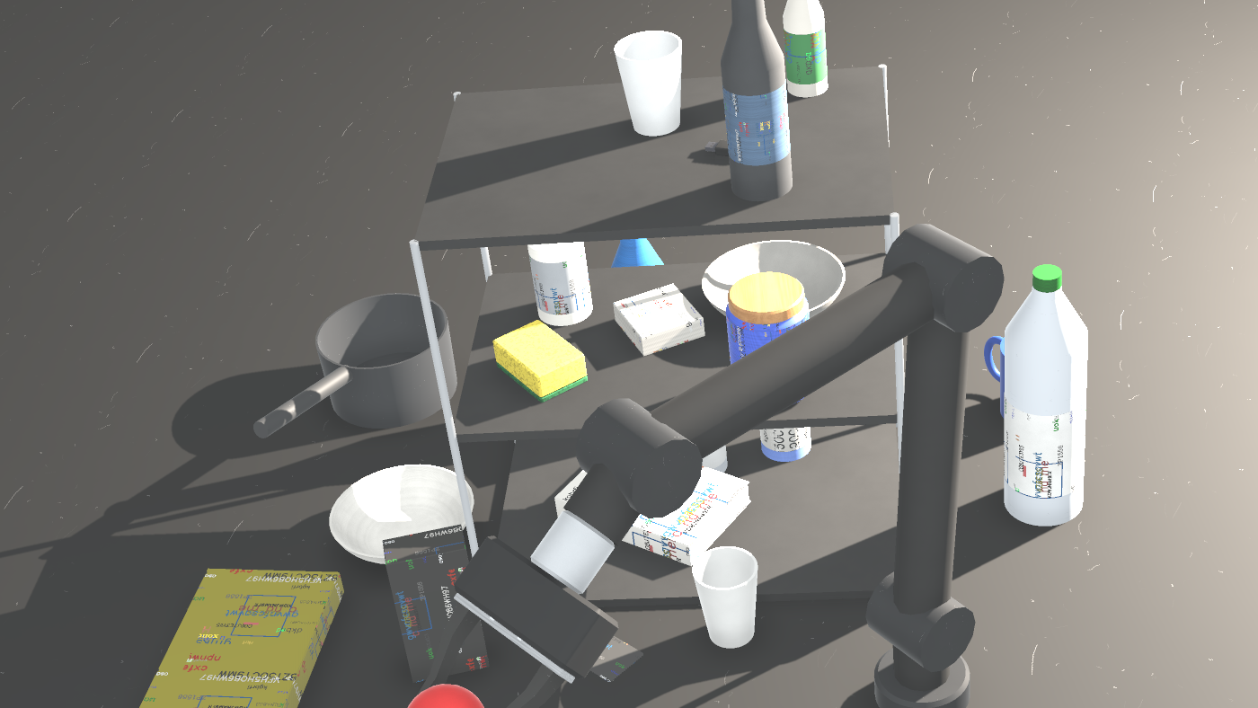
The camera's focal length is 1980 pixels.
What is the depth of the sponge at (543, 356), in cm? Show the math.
Real size ≈ 7.0 cm
Opposite edges: (520, 385), (560, 336)
Size in the image = √((560 − 520)² + (385 − 336)²) = 63 px
Depth = focal length × real size ÷ size in the image = 1980 × 7.0 ÷ 63 = 220.0 cm
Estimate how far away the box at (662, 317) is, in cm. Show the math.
Real size ≈ 8.1 cm
Opposite edges: (624, 331), (693, 307)
Size in the image = √((693 − 624)² + (331 − 307)²) = 73 px
Depth = focal length × real size ÷ size in the image = 1980 × 8.1 ÷ 73 = 219.7 cm
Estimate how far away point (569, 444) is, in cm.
242.0
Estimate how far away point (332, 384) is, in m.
2.43
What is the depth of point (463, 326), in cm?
267.8
